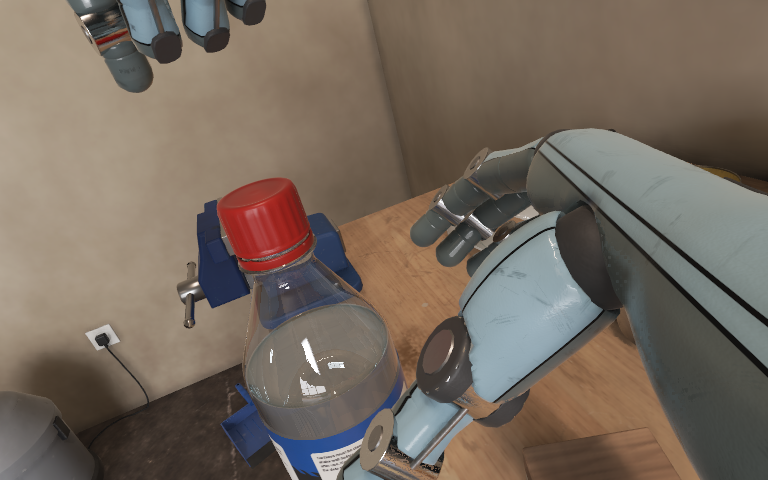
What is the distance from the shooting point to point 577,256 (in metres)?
0.099

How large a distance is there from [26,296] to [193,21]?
1815 mm

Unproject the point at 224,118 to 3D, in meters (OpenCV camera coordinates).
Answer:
(-0.539, -0.411, 1.554)

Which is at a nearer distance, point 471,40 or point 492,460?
point 492,460

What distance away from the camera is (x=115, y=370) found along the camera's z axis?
1.747 metres

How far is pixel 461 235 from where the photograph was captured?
0.243 m

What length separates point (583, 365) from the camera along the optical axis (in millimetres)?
384

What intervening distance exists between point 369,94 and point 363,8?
11.18 inches

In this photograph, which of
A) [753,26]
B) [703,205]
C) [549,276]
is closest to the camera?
[703,205]

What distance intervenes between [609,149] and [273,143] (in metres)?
1.626

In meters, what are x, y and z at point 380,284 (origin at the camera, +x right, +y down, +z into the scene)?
(-0.004, 0.055, 0.565)

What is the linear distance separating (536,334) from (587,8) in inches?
30.80

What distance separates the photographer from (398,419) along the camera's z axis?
13.2 centimetres

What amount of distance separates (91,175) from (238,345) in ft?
2.741

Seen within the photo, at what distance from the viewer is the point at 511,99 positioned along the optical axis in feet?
3.286

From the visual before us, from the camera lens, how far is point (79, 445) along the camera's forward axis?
1458mm

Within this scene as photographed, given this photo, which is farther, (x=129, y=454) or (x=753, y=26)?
(x=129, y=454)

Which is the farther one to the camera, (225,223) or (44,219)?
(44,219)

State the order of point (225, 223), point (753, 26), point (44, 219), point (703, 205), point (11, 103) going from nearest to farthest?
point (703, 205), point (225, 223), point (753, 26), point (11, 103), point (44, 219)

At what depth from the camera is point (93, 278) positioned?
159.7 centimetres

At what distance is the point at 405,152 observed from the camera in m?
1.782

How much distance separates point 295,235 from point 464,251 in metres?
0.097

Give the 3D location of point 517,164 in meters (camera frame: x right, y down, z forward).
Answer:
(0.047, -0.027, 0.163)
